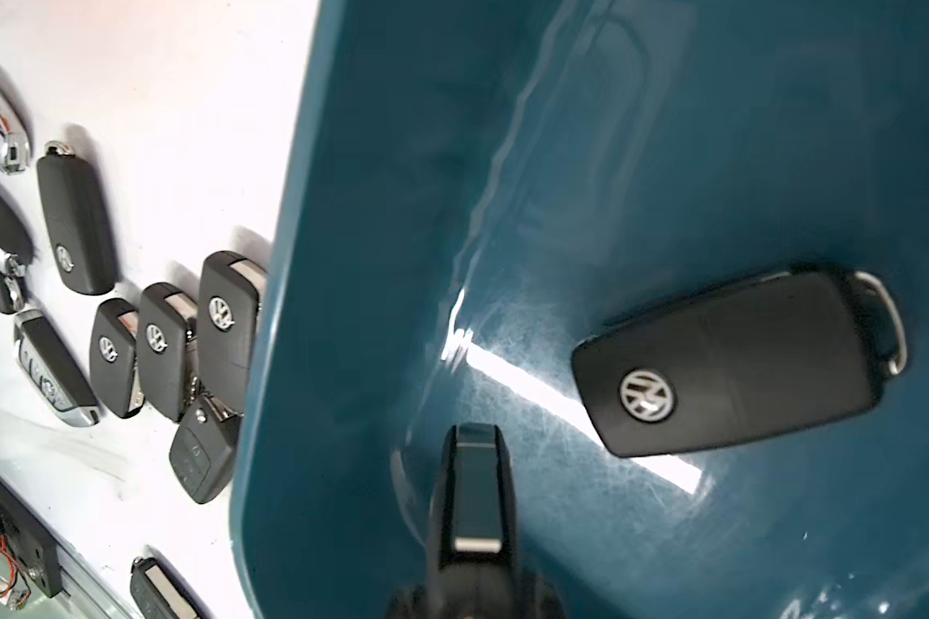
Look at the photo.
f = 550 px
Imagine the robot picked up the smaller fob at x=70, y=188 and placed it at the black flip car key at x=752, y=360. Would it have moved the object closer to the camera or farther from the camera? closer
Someone wants to drag the black flip car key to the smaller fob. Do they drag it right or left in the picture? left
Is the black flip car key narrow enough to be grasped by fingers that can open only to 1.9 in? Yes.
